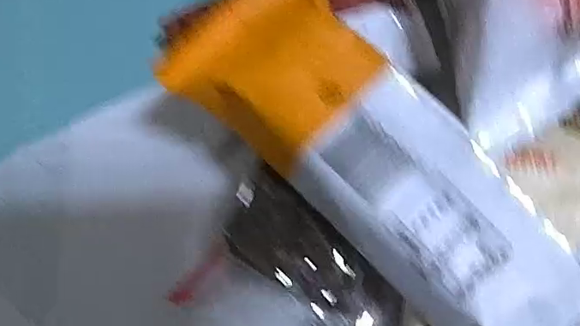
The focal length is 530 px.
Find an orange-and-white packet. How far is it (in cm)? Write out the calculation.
Location: (373, 152)
Opposite edges: (342, 233), (454, 118)
Apparent size = √((454 − 342)² + (233 − 118)²) = 161 px
Real size ≈ 3.9 cm
Distance = focal length × real size ÷ apparent size = 530 × 3.9 ÷ 161 = 12.8 cm
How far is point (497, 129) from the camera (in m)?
0.132
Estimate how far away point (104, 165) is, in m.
0.174
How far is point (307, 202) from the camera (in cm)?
13.6
